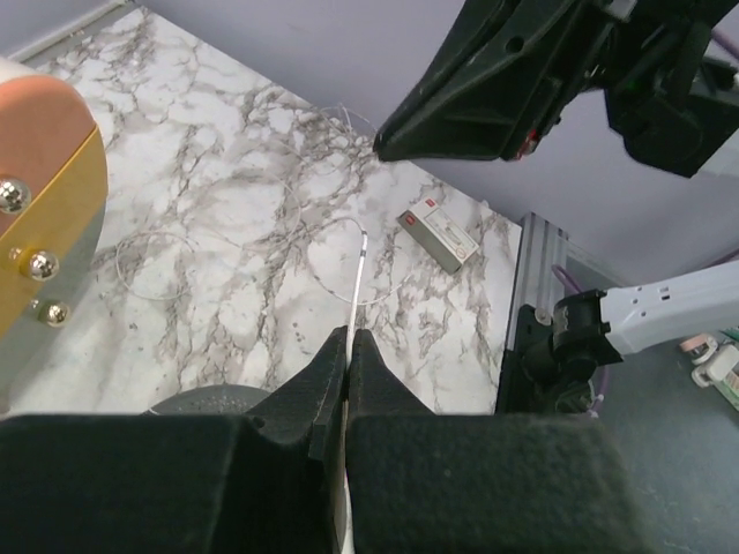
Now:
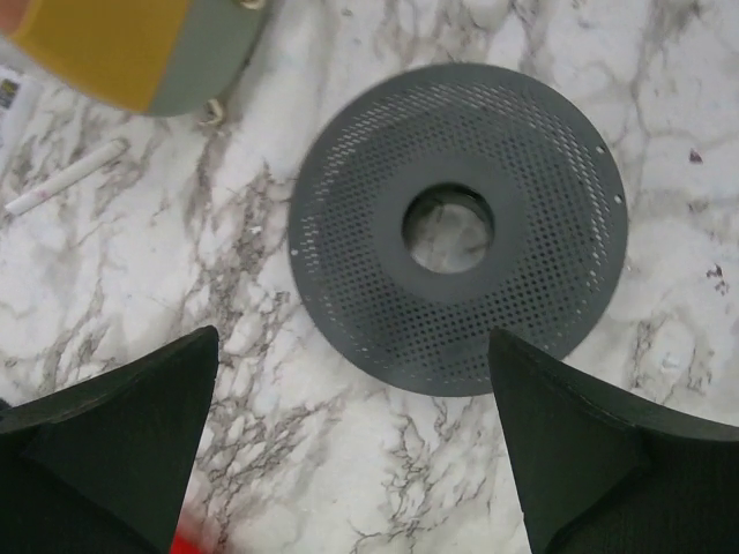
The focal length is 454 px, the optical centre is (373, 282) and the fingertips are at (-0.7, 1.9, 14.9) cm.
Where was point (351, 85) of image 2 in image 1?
[133, 384]
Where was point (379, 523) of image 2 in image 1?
out of view
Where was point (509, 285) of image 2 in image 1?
out of view
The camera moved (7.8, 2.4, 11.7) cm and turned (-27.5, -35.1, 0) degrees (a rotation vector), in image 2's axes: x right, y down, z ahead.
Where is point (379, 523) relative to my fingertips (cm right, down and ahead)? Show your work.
Match in image 1: out of view, so can't triangulate
Depth: about 33.4 cm
Right of the camera: about 0.4 cm
Down from the camera: about 17.9 cm
Offset = (right, down, depth) - fingertips = (0.4, 17.9, 33.4) - (-0.7, 1.9, 14.9) = (1.1, 16.0, 18.5) cm
Between the fingers? no
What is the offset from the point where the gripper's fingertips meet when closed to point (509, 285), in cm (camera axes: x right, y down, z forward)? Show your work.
Match in image 1: out of view, so can't triangulate
Depth: about 26.0 cm
Right of the camera = (x - centre x) * depth / focal length = (509 - 373) * 26.0 / 454 = 7.8 cm
Down from the camera = (y - centre y) * depth / focal length = (285 - 282) * 26.0 / 454 = 0.2 cm
Offset = (right, down, depth) - fingertips = (7.8, 0.2, 26.0) - (-0.7, 1.9, 14.9) = (8.5, -1.7, 11.1) cm
Between the fingers? no
